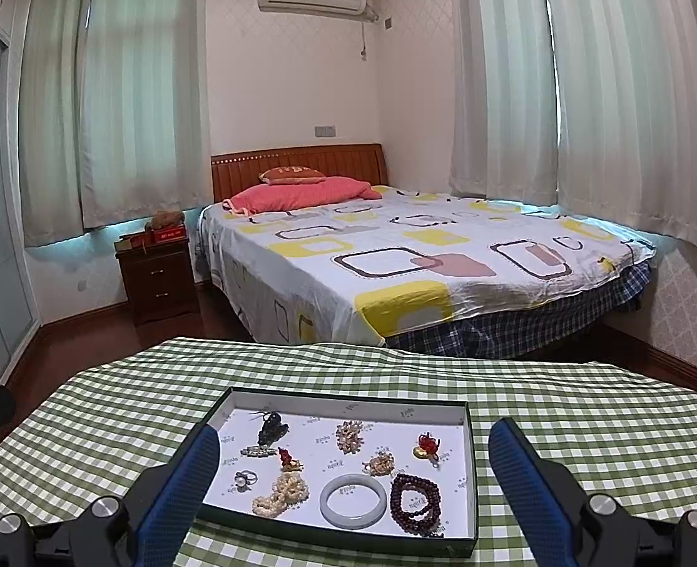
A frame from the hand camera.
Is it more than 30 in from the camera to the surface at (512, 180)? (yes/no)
Yes
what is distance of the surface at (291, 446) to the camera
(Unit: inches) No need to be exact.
17 in
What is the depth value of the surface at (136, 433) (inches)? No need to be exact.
18 in
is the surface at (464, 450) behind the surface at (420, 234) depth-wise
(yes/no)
No
